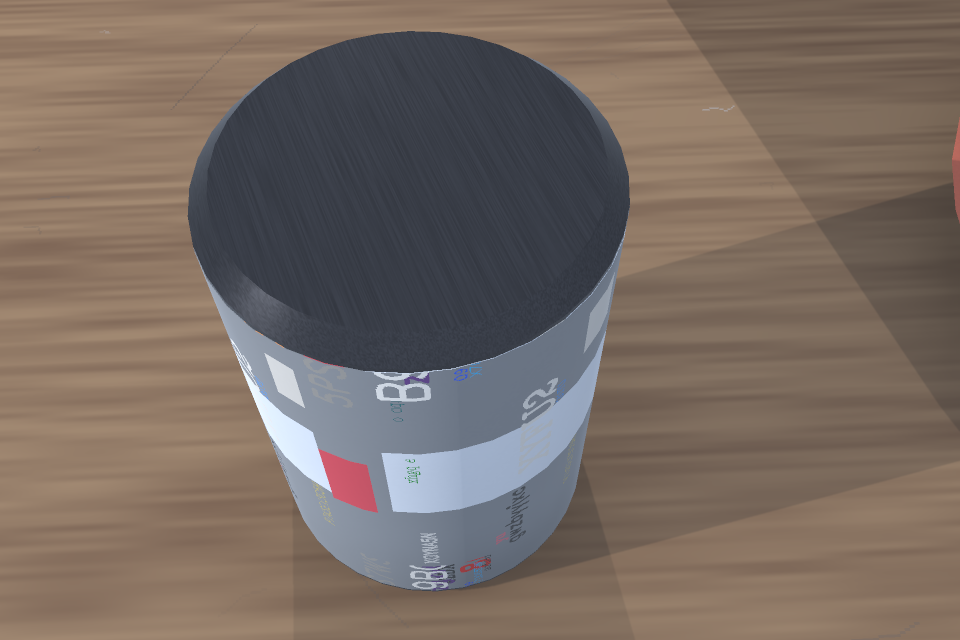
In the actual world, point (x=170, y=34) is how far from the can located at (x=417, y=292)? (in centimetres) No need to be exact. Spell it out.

twenty-four centimetres

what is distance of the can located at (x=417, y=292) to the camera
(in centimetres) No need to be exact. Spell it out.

fifteen centimetres

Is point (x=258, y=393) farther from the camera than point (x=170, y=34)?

no

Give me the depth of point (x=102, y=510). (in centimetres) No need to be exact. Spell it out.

twenty-four centimetres

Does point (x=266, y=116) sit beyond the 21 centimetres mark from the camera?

no

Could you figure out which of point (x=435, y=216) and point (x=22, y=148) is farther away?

point (x=22, y=148)

